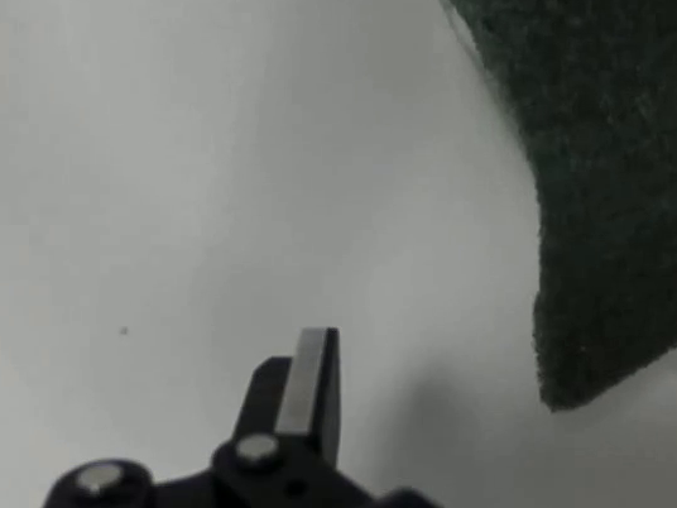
distance from camera to the point at column 619, row 406 (centimeters): 31.9
the point at column 634, row 157 camera range (centimeters): 21.0
the point at column 94, row 244 z-depth (centimeters): 20.8
